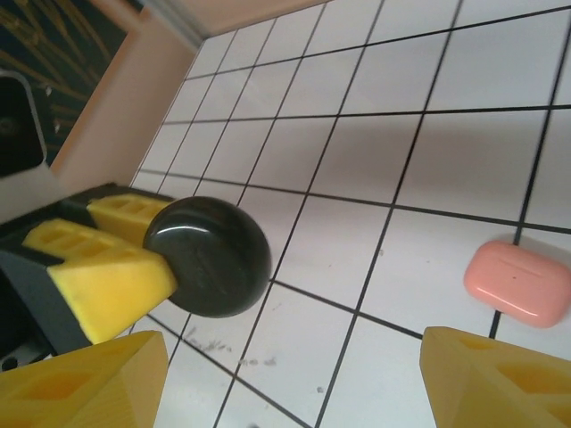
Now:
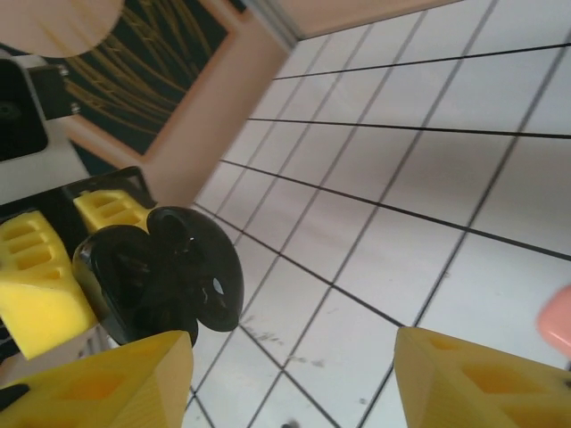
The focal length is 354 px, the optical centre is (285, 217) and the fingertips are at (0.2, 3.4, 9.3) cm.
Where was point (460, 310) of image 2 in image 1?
[398, 283]
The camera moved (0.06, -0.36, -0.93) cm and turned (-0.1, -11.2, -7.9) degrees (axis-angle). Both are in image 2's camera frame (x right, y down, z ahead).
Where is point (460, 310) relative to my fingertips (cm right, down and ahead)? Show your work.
Match in image 1: (398, 283)
Lens distortion: small
Without the rotation = (398, 283) rotated by (0.1, 11.2, 7.9) degrees = (469, 309)
Parallax in x = 469 − 460 = 9 px, too small to triangulate
Depth ≈ 27.4 cm
Right of the camera ≈ 13.7 cm
Down from the camera ≈ 7.3 cm
From the fingertips = (right, down, depth) − fingertips = (13.7, 7.3, 27.4) − (0.2, 3.4, 9.3) = (13.5, 3.9, 18.1) cm
Between the fingers? no
